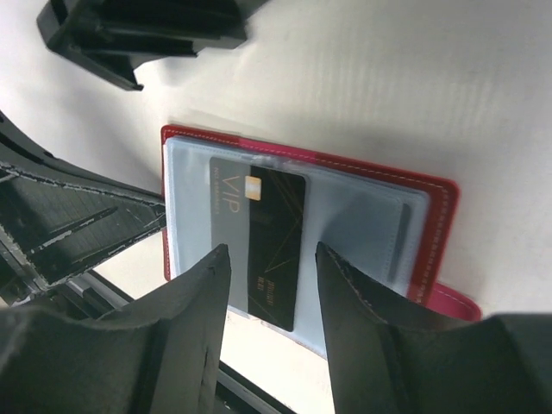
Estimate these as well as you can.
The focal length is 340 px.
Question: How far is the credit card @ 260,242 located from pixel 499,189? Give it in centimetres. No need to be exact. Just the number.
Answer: 11

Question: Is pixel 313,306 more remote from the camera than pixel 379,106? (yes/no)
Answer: yes

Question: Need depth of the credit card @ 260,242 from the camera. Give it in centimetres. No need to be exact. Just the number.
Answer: 17

